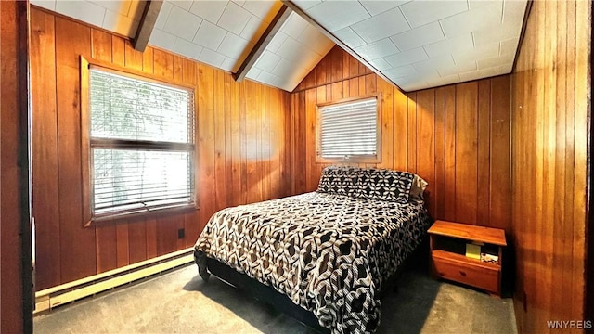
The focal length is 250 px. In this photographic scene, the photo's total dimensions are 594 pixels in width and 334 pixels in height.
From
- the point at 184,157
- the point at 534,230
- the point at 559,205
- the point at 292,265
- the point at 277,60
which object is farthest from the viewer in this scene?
the point at 277,60

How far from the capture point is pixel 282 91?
3959 mm

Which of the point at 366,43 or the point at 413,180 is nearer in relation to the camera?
the point at 366,43

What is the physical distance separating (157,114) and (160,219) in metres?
1.11

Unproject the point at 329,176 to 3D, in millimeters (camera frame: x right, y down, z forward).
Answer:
(436, 129, 3250)

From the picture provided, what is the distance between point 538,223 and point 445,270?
1325mm

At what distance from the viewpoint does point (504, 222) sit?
2.42 m

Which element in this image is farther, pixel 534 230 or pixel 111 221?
pixel 111 221

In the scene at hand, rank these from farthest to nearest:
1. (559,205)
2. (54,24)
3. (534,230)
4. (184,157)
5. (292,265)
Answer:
(184,157) → (54,24) → (292,265) → (534,230) → (559,205)

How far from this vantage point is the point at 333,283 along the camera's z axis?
1396 millimetres

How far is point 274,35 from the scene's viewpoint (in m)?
2.92

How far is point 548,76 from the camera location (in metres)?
0.97

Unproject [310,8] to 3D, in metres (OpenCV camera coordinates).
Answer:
(0.08, -0.95, 1.48)

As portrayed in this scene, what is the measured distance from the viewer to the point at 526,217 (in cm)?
141

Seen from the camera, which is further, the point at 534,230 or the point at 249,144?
the point at 249,144

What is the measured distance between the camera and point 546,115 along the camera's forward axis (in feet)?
3.32

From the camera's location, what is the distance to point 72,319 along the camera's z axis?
5.78 ft

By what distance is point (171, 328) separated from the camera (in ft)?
5.43

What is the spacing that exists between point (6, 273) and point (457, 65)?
281 centimetres

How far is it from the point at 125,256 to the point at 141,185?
0.69 meters

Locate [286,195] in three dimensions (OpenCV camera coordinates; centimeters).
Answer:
(-18, 47, 410)

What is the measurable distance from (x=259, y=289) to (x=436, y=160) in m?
2.33

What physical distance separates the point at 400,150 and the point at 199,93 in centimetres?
253
